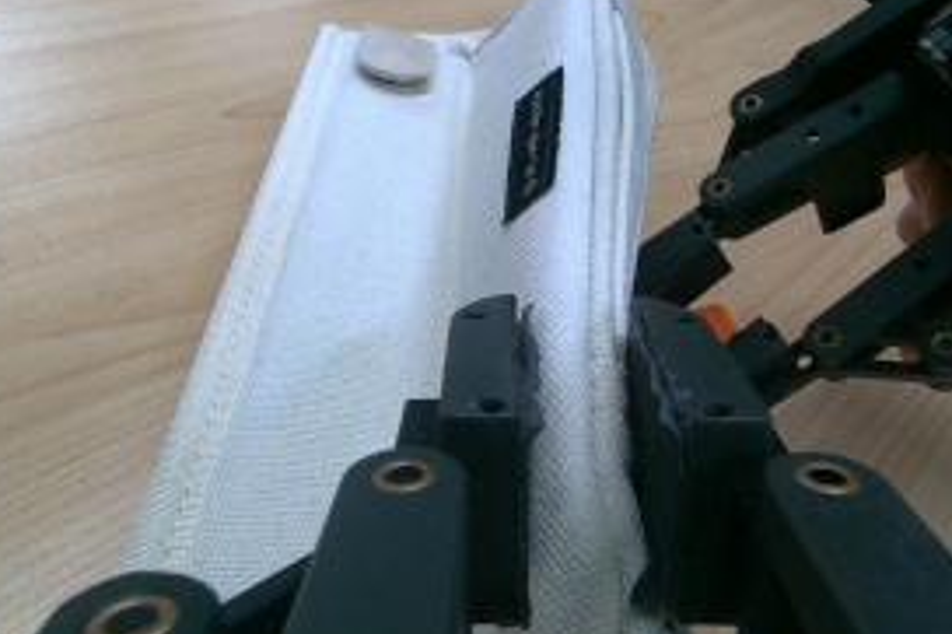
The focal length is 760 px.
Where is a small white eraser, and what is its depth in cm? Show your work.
Position in the image: (393, 54)
Opposite edges: (357, 47), (432, 66)
Span in the image = √((432 - 357)² + (66 - 47)²) = 77 px
Real span ≈ 2.5 cm
Depth = focal length × real span / span in the image = 760 × 2.5 / 77 = 24.7 cm
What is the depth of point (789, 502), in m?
0.07
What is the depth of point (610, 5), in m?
0.18
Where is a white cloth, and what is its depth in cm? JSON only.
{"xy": [379, 243], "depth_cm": 21.1}
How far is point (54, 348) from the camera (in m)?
0.17
